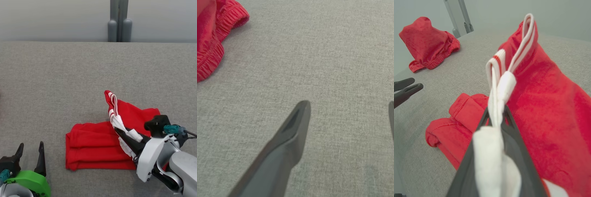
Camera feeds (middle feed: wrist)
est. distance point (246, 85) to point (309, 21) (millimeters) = 133
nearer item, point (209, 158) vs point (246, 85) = point (209, 158)
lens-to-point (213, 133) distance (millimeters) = 170
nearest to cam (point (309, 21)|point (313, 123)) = point (313, 123)
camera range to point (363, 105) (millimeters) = 165
